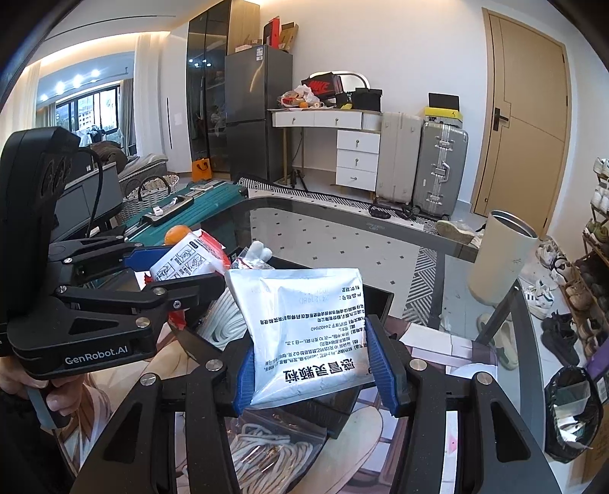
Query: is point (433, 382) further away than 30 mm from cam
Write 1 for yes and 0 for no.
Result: 1
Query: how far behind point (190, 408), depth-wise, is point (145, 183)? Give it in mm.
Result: approximately 777 mm
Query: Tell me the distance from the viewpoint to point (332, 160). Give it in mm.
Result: approximately 2211 mm
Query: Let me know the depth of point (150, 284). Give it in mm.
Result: approximately 106 mm
